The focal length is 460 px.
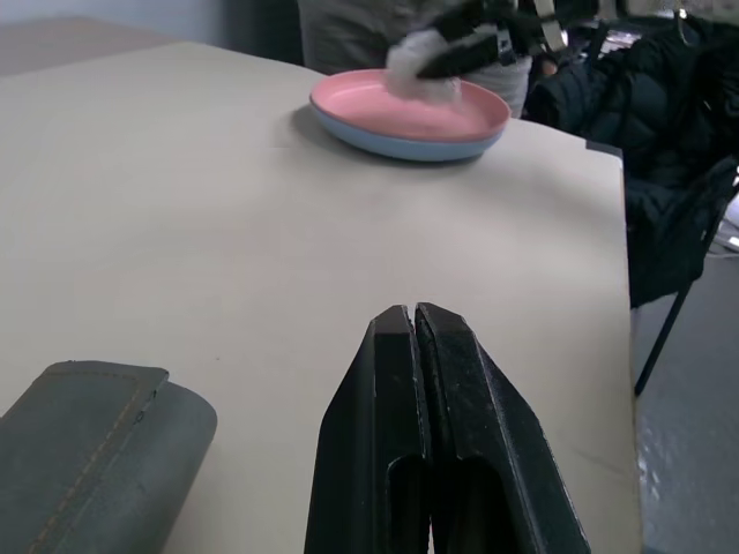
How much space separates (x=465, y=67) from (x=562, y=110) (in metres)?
0.70

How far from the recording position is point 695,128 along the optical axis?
0.93 metres

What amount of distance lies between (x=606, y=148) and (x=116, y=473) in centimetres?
52.4

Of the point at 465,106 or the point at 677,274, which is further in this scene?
the point at 677,274

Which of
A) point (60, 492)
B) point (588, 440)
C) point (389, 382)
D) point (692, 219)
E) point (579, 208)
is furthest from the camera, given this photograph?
point (692, 219)

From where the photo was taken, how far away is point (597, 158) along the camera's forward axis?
18.06 inches

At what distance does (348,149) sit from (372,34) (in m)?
0.52

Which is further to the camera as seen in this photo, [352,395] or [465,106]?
[465,106]

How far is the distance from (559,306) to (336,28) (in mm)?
735

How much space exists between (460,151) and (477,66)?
0.07 m

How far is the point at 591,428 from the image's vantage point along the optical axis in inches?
7.89

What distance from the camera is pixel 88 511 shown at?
121 mm

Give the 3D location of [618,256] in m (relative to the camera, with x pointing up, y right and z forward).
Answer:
(0.015, 0.173, 0.316)

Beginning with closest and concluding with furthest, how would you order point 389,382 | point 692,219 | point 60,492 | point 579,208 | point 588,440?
1. point 389,382
2. point 60,492
3. point 588,440
4. point 579,208
5. point 692,219

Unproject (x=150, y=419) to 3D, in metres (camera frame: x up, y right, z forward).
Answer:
(-0.045, -0.070, 0.145)

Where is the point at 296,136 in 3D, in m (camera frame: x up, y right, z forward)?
(0.128, -0.066, 0.412)

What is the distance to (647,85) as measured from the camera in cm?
93.2

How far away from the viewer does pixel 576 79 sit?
37.86 inches

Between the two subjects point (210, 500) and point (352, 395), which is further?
point (210, 500)

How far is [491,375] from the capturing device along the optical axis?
0.235 feet

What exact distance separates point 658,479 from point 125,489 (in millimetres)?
1078

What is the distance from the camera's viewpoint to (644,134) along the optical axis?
0.97 meters

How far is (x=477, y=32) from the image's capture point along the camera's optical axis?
35.2 cm
